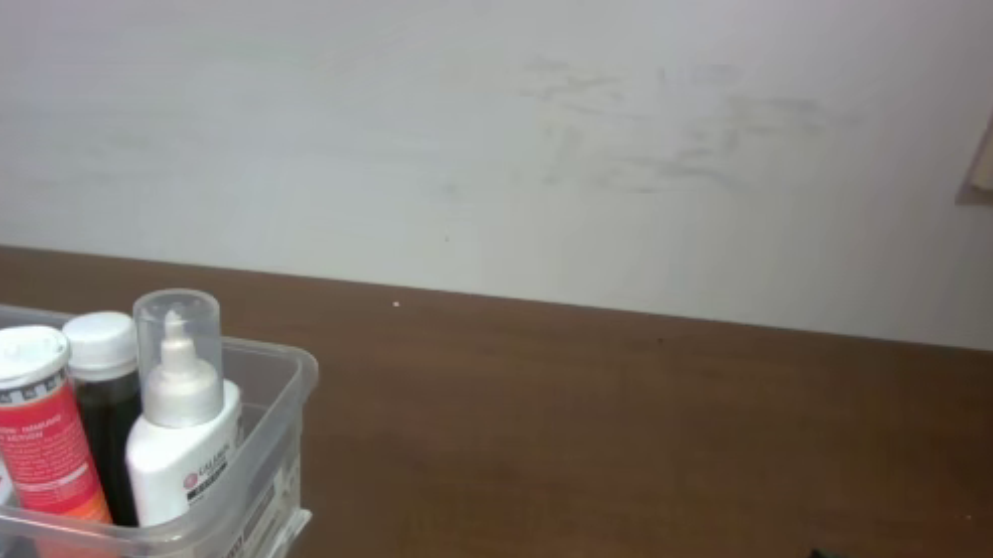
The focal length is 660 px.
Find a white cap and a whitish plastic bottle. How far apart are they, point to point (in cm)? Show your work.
White cap: at (101, 331), depth: about 27.8 cm
Whitish plastic bottle: at (182, 444), depth: about 24.6 cm
Gap across the image: about 6.5 cm
Depth gap = 27.8 - 24.6 = 3.2 cm
Total distance = sqrt(gap across the image^2 + depth gap^2) = sqrt(6.5^2 + 3.2^2) = 7.2 cm
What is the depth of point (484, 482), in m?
0.383
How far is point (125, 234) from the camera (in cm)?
66.1
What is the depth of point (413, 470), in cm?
39.1
